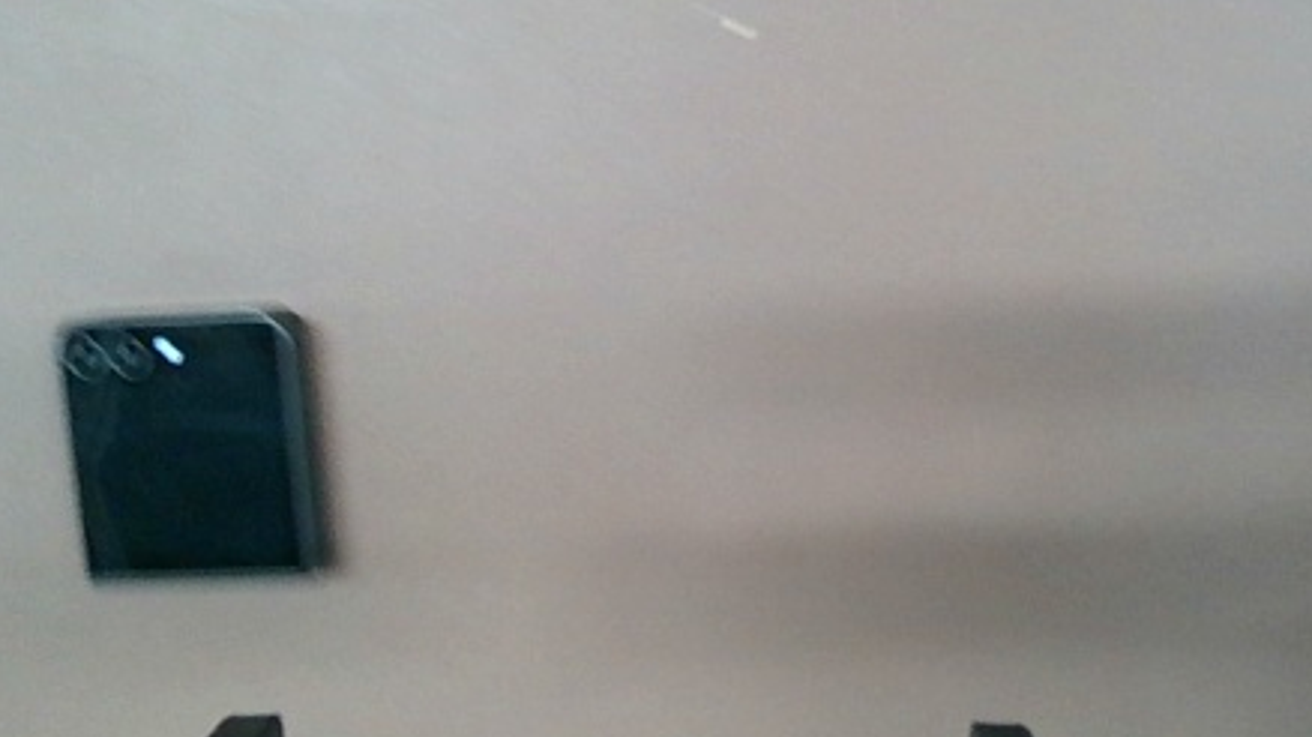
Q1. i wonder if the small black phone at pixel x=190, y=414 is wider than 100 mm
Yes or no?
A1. No.

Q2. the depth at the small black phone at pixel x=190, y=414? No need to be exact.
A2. 356 mm.

